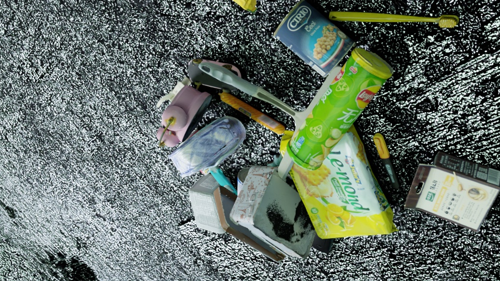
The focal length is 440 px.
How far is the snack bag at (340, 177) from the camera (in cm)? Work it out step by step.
Edge pixels: (349, 129), (396, 230)
Actual size across the line of sight ≈ 21.5 cm
Apparent size = √((396 - 349)² + (230 - 129)²) = 111 px
Distance from the camera = focal length × actual size / apparent size = 440 × 21.5 / 111 = 85.2 cm
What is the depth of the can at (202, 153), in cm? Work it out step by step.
Edge pixels: (174, 165), (225, 134)
Actual size across the line of sight ≈ 13.7 cm
Apparent size = √((225 - 174)² + (165 - 134)²) = 60 px
Distance from the camera = focal length × actual size / apparent size = 440 × 13.7 / 60 = 100.5 cm
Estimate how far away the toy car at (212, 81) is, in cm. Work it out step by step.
Edge pixels: (188, 66), (241, 77)
Actual size across the line of sight ≈ 10.9 cm
Apparent size = √((241 - 188)² + (77 - 66)²) = 54 px
Distance from the camera = focal length × actual size / apparent size = 440 × 10.9 / 54 = 88.8 cm
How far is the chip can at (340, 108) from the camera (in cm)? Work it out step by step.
Edge pixels: (378, 55), (294, 162)
Actual size across the line of sight ≈ 22.5 cm
Apparent size = √((378 - 294)² + (162 - 55)²) = 136 px
Distance from the camera = focal length × actual size / apparent size = 440 × 22.5 / 136 = 72.8 cm
